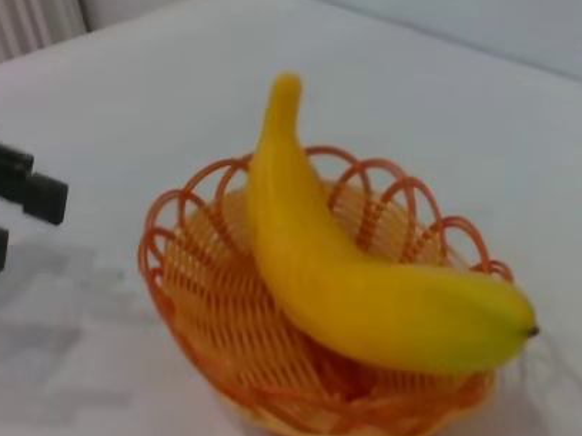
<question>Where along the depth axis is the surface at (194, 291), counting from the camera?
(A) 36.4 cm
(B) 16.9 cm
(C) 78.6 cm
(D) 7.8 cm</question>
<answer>(A) 36.4 cm</answer>
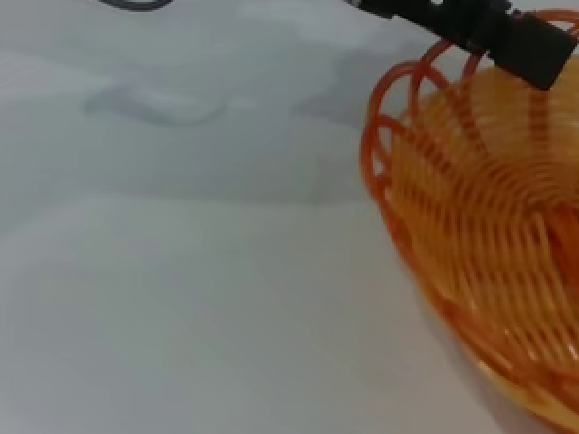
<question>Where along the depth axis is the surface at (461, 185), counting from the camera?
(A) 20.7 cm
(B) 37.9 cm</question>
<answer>(B) 37.9 cm</answer>
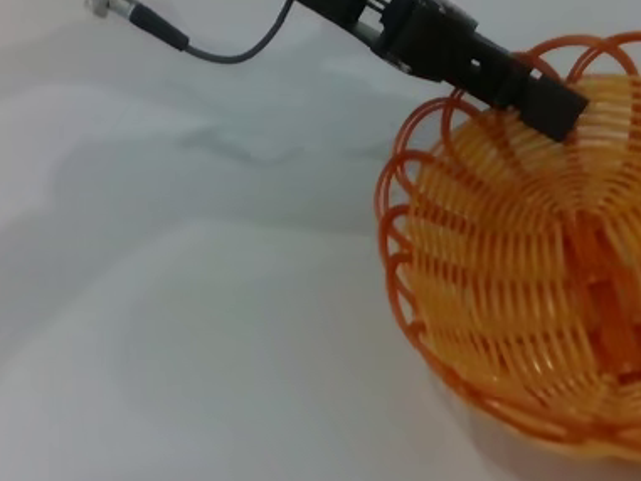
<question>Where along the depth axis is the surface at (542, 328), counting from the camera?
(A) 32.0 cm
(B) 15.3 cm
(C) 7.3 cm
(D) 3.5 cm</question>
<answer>(A) 32.0 cm</answer>
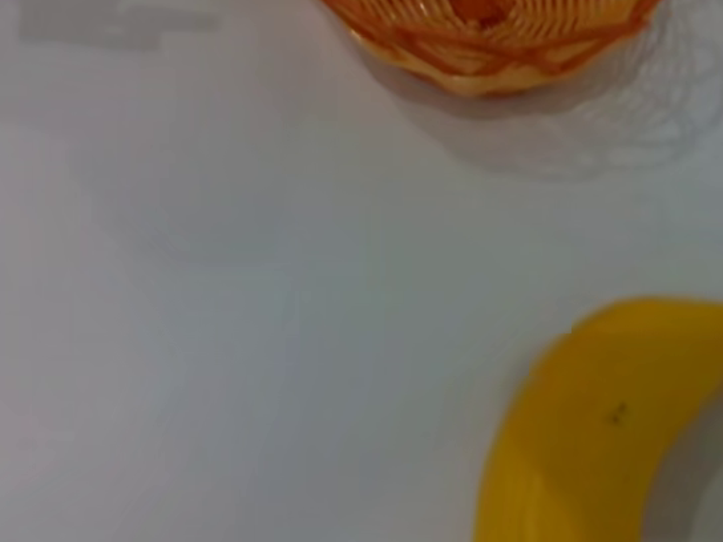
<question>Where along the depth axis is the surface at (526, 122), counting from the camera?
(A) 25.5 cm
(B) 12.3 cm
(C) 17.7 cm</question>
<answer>(A) 25.5 cm</answer>
